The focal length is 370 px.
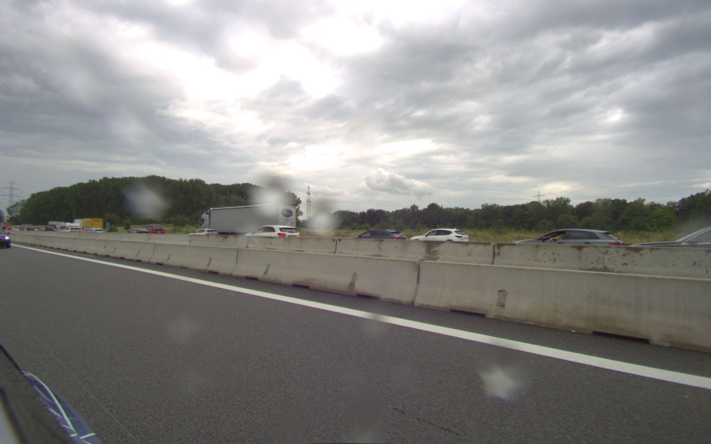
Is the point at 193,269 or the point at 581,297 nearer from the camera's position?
the point at 581,297

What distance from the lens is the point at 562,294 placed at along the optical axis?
5.17 m

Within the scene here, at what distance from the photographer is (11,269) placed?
13.9 meters

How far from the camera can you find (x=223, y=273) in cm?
1081

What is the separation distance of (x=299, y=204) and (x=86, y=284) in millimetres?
29647

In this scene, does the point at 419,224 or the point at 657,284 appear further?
the point at 419,224

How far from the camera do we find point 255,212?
134ft

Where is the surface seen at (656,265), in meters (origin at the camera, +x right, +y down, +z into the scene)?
(6.56, 0.93, 7.90)

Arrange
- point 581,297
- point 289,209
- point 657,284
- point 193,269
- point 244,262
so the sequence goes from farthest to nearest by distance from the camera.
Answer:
point 289,209 > point 193,269 > point 244,262 > point 657,284 > point 581,297

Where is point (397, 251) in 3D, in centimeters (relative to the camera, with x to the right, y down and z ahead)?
(157, 99, 1228)

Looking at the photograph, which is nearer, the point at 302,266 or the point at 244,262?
the point at 302,266

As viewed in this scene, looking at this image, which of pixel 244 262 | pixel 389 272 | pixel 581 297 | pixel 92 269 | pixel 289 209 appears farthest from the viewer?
pixel 289 209

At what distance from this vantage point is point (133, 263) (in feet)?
50.5

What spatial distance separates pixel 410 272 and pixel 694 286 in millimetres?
5784

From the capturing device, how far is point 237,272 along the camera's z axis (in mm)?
10387

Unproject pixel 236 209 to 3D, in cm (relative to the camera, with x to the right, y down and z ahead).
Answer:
(-1330, -127, 4311)

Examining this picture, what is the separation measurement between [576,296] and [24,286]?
12.2 metres

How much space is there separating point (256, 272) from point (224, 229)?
36933 millimetres

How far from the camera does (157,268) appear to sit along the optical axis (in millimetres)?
13283

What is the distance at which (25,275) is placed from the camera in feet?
38.7

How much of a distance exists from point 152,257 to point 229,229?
30.3m

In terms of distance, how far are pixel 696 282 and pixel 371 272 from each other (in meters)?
6.51

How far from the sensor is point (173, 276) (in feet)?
36.8
